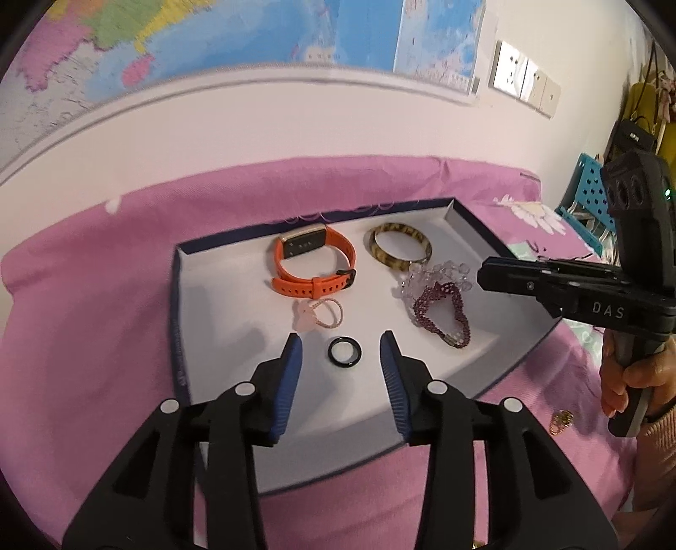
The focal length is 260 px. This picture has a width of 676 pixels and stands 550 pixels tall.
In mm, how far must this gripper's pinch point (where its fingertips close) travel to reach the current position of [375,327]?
61

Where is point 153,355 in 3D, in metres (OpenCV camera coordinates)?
(-0.136, 0.059, 0.146)

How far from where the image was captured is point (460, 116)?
11.98 inches

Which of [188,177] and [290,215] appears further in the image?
[290,215]

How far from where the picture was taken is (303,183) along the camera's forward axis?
0.280 m

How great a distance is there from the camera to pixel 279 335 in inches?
6.78

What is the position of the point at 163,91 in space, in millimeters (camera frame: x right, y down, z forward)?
(-171, -176, 161)

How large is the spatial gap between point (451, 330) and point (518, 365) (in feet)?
0.203

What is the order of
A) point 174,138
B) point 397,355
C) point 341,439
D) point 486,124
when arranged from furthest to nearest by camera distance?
point 486,124, point 174,138, point 341,439, point 397,355

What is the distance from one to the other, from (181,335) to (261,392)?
99 millimetres

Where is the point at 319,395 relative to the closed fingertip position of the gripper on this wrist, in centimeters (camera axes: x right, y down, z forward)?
(-1.2, 4.0, 1.7)

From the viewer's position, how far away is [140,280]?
189 millimetres

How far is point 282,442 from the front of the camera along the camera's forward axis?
12.3 centimetres

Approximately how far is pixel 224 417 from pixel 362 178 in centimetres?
29.5

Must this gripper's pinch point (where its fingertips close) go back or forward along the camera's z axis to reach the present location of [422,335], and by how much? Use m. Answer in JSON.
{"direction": "forward", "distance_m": 0.054}

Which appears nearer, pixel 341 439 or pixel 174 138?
pixel 341 439

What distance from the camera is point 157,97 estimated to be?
16.2 cm

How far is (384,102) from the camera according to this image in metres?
0.262

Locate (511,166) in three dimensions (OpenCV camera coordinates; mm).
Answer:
(357, -221, 421)

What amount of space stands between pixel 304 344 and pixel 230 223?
0.174 meters

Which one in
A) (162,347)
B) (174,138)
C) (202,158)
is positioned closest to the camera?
(162,347)

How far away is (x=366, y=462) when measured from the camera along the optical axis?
0.100 metres

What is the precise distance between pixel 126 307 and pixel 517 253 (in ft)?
1.393

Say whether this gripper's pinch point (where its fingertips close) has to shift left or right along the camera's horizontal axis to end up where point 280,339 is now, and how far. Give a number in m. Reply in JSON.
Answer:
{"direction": "left", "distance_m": 0.041}

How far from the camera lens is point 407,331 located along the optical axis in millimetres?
186

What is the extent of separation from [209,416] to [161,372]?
0.362ft

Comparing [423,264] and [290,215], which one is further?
[290,215]
